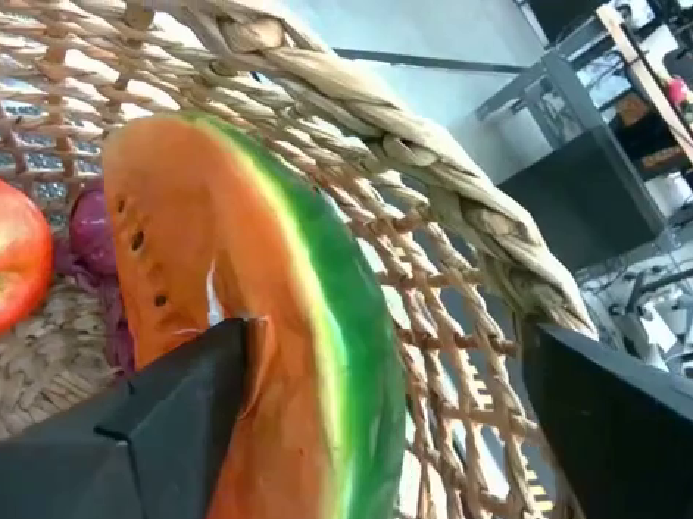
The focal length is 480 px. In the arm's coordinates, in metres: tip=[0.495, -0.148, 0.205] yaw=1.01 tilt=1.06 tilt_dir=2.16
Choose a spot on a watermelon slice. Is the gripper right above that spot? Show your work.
Watermelon slice: pixel (267, 318)
Going straight down, the gripper lands at: (392, 346)
Error right in the image ~ -0.029 m
Error up in the image ~ 0.001 m
Image right, in the arm's axes = (cos(yaw), sin(yaw)) = (cos(1.01), sin(1.01)) = (0.532, 0.847)
Image up, in the arm's axes = (-sin(yaw), cos(yaw)) = (-0.847, 0.532)
Move = error right * image right + error up * image up = -0.029 * (0.532, 0.847) + 0.001 * (-0.847, 0.532) = (-0.016, -0.024) m
Goal = tip + move = (0.495, -0.148) + (-0.016, -0.024) = (0.479, -0.172) m
Length of the move = sqrt((-0.016)**2 + (-0.024)**2) = 0.029 m
Lined up (within 0.02 m)? 0.029 >= 0.02, so no
